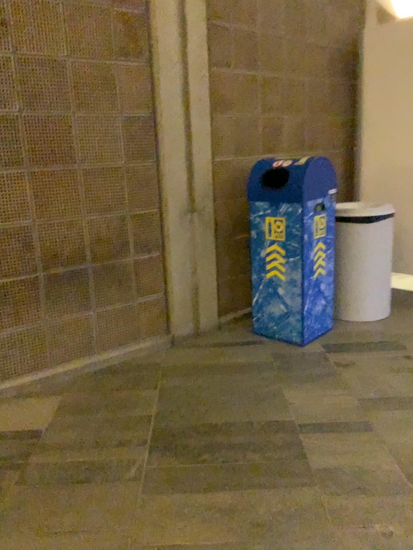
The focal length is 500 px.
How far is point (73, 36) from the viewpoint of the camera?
2.32 meters

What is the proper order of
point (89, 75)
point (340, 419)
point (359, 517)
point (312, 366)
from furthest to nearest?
point (312, 366) → point (89, 75) → point (340, 419) → point (359, 517)

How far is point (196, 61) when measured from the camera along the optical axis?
2.73 m

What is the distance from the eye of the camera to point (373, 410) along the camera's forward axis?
2130mm

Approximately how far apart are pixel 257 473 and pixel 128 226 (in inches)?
57.2

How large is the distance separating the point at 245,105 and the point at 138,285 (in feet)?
4.31

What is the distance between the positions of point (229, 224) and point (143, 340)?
2.94ft

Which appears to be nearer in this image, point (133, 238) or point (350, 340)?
point (133, 238)

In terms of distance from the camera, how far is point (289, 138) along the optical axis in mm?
3439

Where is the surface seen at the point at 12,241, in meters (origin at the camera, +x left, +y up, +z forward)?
(0.91, 0.16, 2.33)

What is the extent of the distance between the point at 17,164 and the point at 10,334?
81cm

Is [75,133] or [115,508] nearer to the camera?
[115,508]

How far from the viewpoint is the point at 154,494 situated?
5.49 ft

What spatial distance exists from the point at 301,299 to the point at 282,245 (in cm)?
32

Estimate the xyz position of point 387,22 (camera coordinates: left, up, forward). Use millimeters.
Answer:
(-1320, 1846, 3577)

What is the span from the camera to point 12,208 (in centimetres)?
230

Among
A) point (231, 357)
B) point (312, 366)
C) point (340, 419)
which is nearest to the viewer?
point (340, 419)

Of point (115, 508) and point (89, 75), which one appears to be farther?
point (89, 75)

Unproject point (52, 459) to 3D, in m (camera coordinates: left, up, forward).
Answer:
(0.58, -0.70, 1.89)

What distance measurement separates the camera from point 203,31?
2.74 m

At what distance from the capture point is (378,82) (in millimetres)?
3582

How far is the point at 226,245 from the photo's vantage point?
313cm

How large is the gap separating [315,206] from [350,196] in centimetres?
142
